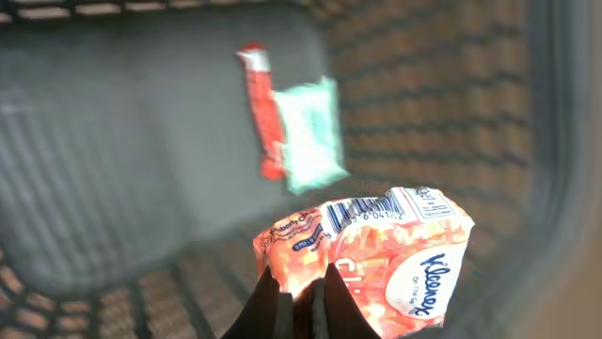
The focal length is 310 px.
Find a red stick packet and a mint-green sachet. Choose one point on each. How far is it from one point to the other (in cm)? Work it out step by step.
Red stick packet: pixel (261, 108), depth ~ 34.3 cm
Mint-green sachet: pixel (312, 133), depth ~ 35.9 cm
Offset across the image ~ 6.4 cm
Depth offset = 35.9 - 34.3 = 1.6 cm
Total distance = sqrt(offset across the image**2 + depth offset**2) = sqrt(6.4**2 + 1.6**2) = 6.6 cm
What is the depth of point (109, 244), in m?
0.283
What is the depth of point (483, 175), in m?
0.283
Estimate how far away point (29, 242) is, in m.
0.251
